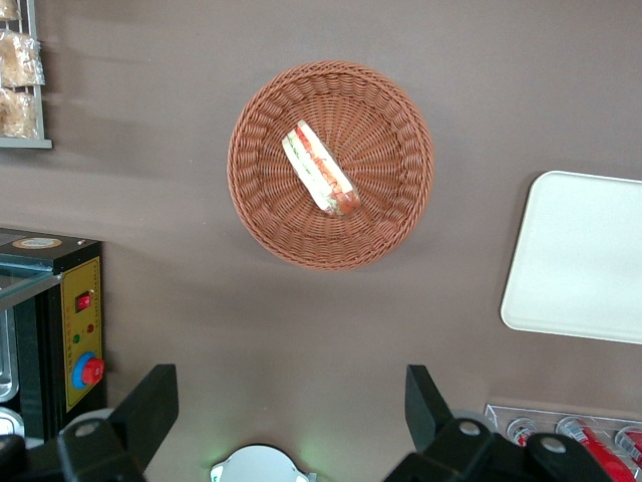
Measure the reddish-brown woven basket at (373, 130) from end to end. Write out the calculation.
Actual span ≈ 28.8 cm
Edges: (330, 61), (330, 269)
Span in the image = 269 - 61 = 208 px
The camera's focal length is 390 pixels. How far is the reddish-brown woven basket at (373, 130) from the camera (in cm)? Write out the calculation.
Depth = focal length · actual span / span in the image = 390 · 28.8 / 208 = 54.0 cm
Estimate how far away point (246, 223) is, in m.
0.571
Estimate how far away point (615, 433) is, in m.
0.686
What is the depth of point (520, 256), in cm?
62.6
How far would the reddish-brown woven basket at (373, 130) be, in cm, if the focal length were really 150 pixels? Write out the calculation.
Depth = focal length · actual span / span in the image = 150 · 28.8 / 208 = 20.8 cm
